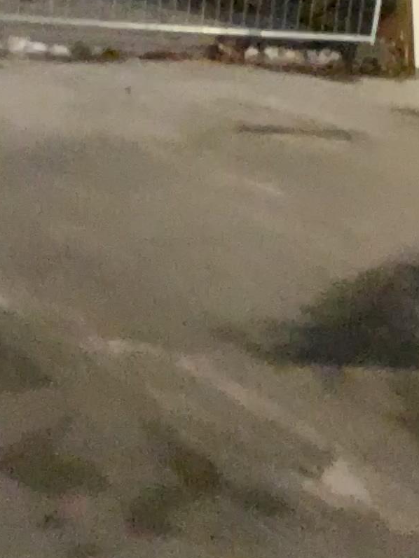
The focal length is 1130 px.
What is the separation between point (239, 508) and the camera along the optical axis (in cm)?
262

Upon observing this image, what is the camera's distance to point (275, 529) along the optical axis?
255cm

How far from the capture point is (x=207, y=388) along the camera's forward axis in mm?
3143

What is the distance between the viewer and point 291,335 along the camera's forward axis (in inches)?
137

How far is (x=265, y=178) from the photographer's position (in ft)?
15.6

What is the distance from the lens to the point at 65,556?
96.0 inches

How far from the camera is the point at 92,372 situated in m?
3.20

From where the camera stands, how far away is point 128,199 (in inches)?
176

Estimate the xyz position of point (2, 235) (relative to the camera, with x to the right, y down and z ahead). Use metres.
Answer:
(-0.74, -0.16, 4.10)

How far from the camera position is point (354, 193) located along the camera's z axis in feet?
15.2
